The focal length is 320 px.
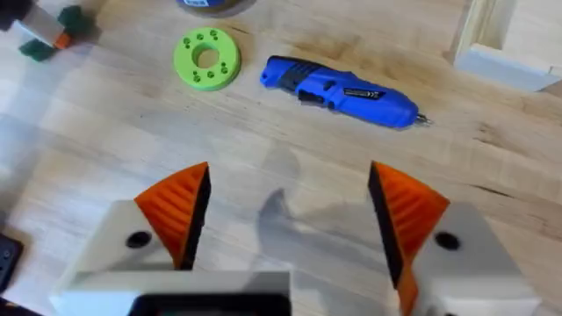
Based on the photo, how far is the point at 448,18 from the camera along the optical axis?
1.483 feet

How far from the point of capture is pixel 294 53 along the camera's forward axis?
454 millimetres

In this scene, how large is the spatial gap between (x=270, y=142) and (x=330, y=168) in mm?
89

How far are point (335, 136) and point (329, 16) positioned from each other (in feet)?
0.578

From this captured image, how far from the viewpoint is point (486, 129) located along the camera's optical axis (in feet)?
1.399

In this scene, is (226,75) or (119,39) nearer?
(226,75)

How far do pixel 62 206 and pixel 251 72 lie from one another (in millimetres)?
318

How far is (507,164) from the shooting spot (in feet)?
1.372

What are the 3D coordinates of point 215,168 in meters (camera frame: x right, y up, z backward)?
(-0.094, -0.022, -0.435)

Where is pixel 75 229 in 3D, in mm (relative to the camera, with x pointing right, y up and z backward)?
(-283, -103, -432)

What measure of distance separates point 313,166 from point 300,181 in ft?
0.085

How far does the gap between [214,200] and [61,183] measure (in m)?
0.216

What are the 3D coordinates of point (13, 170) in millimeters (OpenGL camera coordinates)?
(-379, -25, -448)

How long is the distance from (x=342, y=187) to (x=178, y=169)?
22.1 cm

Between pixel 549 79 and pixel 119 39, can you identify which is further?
pixel 119 39

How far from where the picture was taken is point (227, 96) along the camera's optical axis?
449 mm

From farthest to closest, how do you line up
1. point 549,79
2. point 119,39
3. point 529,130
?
point 119,39 > point 529,130 > point 549,79

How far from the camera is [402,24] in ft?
1.489

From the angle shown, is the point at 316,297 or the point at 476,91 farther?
the point at 476,91

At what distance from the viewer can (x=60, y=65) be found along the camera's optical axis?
0.468 metres

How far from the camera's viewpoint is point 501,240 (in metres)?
0.404

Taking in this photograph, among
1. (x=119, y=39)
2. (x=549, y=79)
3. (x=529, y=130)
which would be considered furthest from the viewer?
(x=119, y=39)

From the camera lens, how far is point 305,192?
1.392 ft
